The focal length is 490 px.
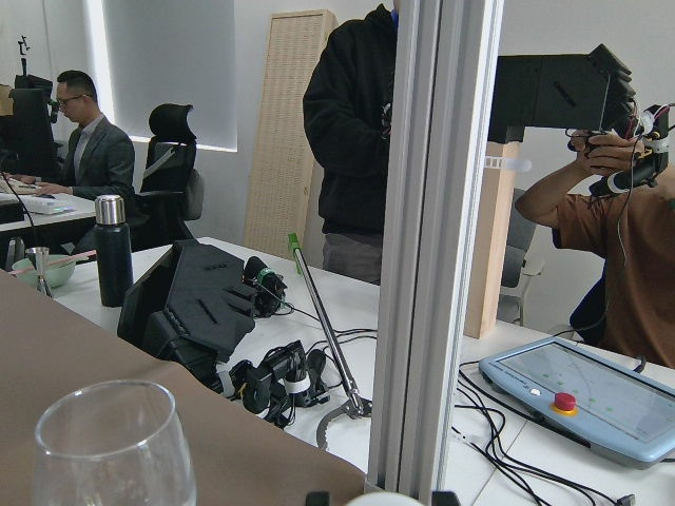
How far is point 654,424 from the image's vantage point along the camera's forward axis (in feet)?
2.261

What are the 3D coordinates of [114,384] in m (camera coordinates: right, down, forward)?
(-0.121, 0.072, 0.263)

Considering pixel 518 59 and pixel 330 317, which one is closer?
pixel 518 59

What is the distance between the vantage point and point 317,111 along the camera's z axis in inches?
50.22

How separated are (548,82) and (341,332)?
598 millimetres

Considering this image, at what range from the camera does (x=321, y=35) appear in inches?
100.24

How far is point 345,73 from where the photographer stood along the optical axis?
1.281m

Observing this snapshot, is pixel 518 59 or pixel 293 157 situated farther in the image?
pixel 293 157

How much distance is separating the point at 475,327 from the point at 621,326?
498mm

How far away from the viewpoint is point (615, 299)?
4.137ft

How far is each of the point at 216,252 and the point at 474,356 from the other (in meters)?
0.528

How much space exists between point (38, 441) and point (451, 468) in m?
0.546

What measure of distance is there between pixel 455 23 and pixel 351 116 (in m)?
0.971

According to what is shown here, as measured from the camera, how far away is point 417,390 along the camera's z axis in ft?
1.245

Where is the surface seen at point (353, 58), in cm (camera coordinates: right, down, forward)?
(3.9, -50.5, 127.6)

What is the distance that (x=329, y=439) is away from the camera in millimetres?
677

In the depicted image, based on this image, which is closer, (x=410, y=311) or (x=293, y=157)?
(x=410, y=311)

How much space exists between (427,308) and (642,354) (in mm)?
1107

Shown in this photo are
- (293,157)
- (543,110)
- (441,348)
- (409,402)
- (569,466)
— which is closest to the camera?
(441,348)

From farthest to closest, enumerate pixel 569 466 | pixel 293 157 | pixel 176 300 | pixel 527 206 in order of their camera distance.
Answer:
1. pixel 293 157
2. pixel 527 206
3. pixel 176 300
4. pixel 569 466

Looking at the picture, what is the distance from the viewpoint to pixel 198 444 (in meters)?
0.511

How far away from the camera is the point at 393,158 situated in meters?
0.347

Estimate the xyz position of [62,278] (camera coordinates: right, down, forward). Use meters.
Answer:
(-0.667, 0.066, 1.177)
